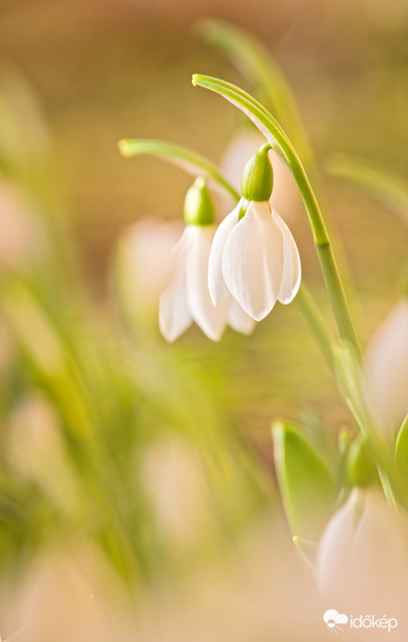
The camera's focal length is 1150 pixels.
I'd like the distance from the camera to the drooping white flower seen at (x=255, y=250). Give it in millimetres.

181 millimetres

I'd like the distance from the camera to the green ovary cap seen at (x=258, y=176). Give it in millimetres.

180 millimetres

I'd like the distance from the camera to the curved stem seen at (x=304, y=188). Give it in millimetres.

171 millimetres

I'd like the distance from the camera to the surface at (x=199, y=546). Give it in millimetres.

219 millimetres

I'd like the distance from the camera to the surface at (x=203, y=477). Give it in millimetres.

226 millimetres

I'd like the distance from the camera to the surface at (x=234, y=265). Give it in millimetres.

182 millimetres

